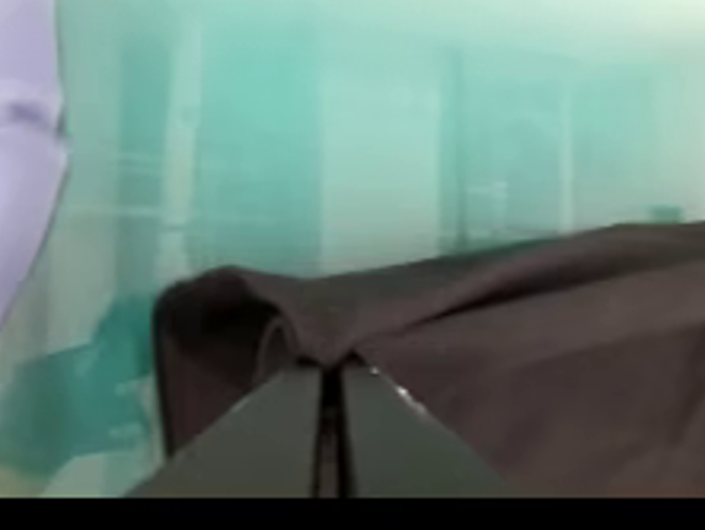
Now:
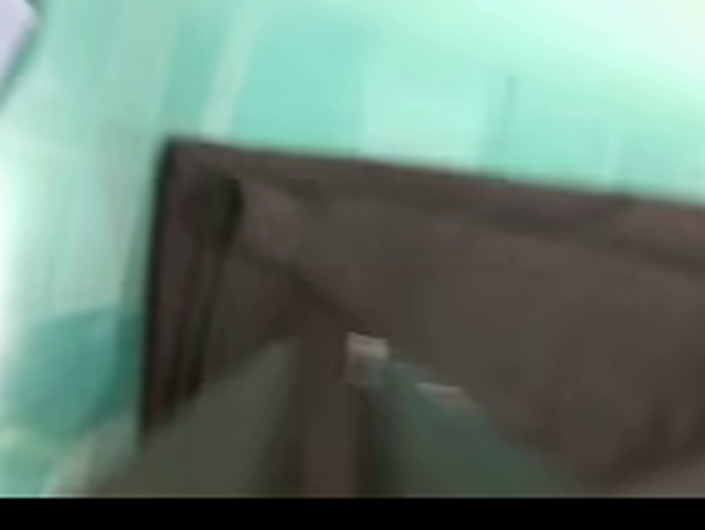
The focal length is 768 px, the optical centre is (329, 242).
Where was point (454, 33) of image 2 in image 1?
[422, 98]
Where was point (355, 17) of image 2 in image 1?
[335, 102]
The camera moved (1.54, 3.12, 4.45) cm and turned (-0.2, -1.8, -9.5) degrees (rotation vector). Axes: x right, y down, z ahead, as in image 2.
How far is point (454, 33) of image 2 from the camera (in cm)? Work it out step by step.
Same point in image 1: (422, 98)
Lens distortion: small
Corrected for the turn = (422, 98) rotated by (0.2, 1.8, 9.5) degrees = (469, 114)
Shift in y = 114 - 33 = 81 px
Pixels from centre = 114 - 242 = -128 px
Depth = (focal length * move down - pixels from centre * move ahead) / shift = (768 * 3.12 - (-128) * 4.45) / 81 = (2396.16 - (-569.6)) / 81 = 2965.76 / 81 = 36.6 cm
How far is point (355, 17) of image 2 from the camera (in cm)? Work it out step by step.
Same point in image 1: (335, 102)
Lens distortion: small
Corrected for the turn = (335, 102) rotated by (0.2, 1.8, 9.5) degrees = (382, 104)
Shift in y = 104 - 17 = 87 px
Pixels from centre = 104 - 242 = -138 px
Depth = (focal length * move down - pixels from centre * move ahead) / shift = (768 * 3.12 - (-138) * 4.45) / 87 = (2396.16 - (-614.1)) / 87 = 3010.26 / 87 = 34.6 cm
